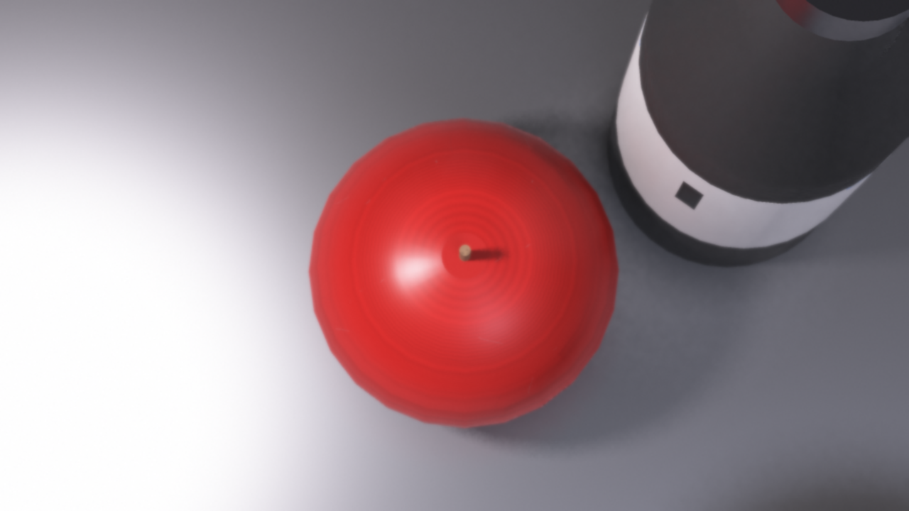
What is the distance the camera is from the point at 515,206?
25.12 inches

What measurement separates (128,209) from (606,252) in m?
0.128

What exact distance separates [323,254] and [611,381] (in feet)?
0.294

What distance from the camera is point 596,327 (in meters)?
0.653

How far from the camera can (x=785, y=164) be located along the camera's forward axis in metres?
0.557

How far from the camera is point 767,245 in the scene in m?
0.660

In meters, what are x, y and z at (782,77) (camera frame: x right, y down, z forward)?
(0.062, -0.034, 0.529)

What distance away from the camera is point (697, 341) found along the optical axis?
700 millimetres

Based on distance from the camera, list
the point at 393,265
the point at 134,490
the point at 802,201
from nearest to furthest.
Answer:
the point at 802,201
the point at 393,265
the point at 134,490

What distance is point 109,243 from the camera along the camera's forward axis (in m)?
0.702

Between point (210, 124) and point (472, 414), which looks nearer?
point (472, 414)

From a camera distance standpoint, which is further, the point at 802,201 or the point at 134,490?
the point at 134,490

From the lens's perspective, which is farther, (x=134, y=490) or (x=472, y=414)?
(x=134, y=490)

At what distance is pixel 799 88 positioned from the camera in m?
0.530

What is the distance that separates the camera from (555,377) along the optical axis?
650 mm

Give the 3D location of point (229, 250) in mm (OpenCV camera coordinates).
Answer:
(-56, -1, 702)

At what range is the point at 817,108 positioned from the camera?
0.536 metres

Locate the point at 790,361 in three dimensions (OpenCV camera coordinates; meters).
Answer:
(0.084, 0.026, 0.700)

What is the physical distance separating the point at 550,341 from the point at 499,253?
0.024m

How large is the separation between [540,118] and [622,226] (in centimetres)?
3.4

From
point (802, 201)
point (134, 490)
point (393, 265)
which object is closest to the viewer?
point (802, 201)

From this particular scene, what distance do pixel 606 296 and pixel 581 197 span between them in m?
0.024

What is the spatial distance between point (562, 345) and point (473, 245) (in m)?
0.033
